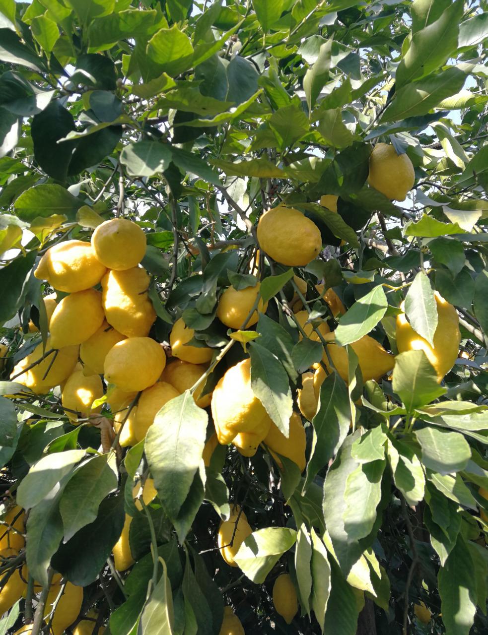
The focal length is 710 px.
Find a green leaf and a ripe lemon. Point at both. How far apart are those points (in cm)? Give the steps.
Green leaf: pixel (176, 450), depth ≈ 61.1 cm
Ripe lemon: pixel (440, 338), depth ≈ 69.9 cm
Gap across the image ≈ 26.8 cm
Depth gap = 69.9 - 61.1 = 8.8 cm
Total distance = √(gap across the image² + depth gap²) = √(26.8² + 8.8²) = 28.2 cm
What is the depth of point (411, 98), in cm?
69.0
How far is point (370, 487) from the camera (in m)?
0.582
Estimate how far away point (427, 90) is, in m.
0.679
